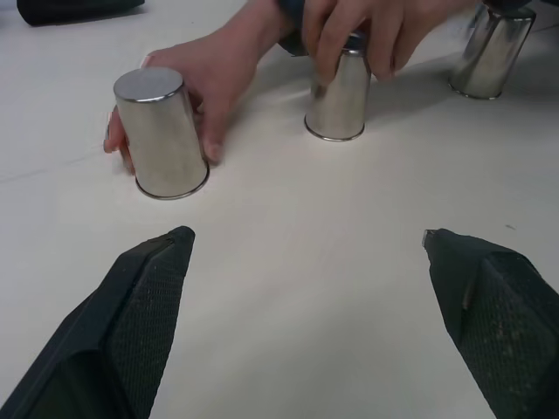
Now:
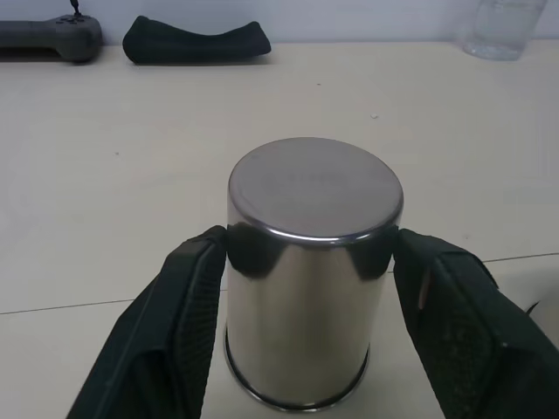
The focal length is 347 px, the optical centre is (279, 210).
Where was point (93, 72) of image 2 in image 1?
out of view
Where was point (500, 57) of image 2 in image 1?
out of view
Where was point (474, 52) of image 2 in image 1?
out of view
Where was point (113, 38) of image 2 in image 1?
out of view
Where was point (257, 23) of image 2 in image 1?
out of view
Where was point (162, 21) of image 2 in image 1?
out of view
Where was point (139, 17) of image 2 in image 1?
out of view
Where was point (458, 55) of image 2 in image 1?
out of view
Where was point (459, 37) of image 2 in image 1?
out of view
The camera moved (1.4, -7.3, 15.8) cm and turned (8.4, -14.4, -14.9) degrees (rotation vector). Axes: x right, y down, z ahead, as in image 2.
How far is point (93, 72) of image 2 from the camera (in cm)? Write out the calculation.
Match in image 1: out of view, so can't triangulate
Estimated depth ≈ 36.1 cm
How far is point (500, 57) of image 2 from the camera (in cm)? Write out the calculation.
Match in image 1: out of view, so can't triangulate
Estimated depth ≈ 44.3 cm
